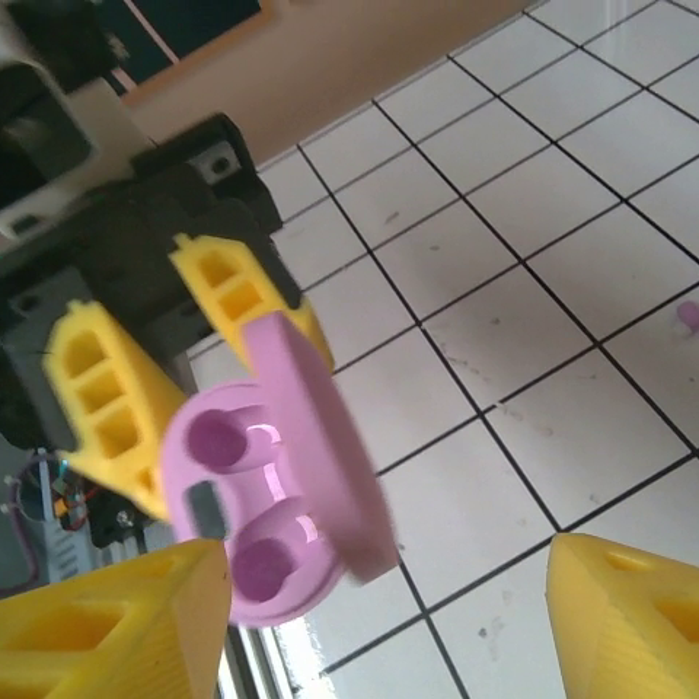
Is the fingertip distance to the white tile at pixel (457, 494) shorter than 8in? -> no
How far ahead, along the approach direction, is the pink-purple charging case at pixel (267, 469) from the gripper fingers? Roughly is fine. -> 4cm.
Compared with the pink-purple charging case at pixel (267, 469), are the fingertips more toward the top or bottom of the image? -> Bottom.
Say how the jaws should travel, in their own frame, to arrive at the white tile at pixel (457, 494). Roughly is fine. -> 5cm right / 19cm down / 24cm forward.
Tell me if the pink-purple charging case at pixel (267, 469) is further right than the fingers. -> no
